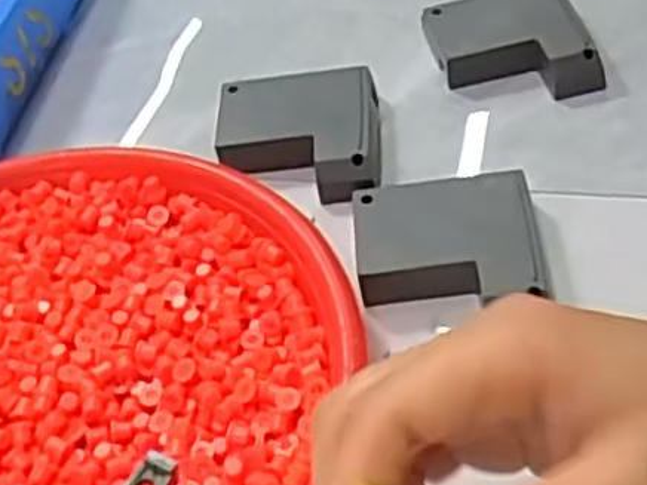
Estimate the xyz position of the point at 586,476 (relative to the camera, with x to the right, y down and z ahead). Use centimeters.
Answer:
(5.4, 4.8, 19.5)

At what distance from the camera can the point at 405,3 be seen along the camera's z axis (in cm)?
53.7

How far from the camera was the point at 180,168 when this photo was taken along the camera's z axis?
0.41 m

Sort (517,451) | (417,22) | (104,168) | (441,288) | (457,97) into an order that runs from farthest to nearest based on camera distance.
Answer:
(417,22), (457,97), (104,168), (441,288), (517,451)

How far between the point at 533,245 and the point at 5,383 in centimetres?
20.6

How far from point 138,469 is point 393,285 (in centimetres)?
11.9

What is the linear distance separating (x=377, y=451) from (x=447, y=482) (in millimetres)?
16

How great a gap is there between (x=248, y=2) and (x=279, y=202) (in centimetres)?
21.6

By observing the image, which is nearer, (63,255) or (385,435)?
(385,435)

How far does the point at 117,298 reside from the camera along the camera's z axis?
0.38 meters

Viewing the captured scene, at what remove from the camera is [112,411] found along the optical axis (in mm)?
358

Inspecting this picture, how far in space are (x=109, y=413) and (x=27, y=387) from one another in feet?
0.10

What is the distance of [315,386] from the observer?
33.5cm

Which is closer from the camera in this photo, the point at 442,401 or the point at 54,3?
the point at 442,401

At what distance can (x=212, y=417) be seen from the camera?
34.6 centimetres

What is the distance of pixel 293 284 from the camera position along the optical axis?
37.6cm

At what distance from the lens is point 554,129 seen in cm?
44.3

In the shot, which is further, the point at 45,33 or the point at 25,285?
the point at 45,33

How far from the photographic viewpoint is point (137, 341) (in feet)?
1.22

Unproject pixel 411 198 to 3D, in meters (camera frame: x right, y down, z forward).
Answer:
(0.038, -0.019, 0.400)

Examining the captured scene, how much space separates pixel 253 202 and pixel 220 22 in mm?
194

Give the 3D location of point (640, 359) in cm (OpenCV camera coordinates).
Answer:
(7.1, 2.6, 20.9)

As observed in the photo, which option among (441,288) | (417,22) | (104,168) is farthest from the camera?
(417,22)
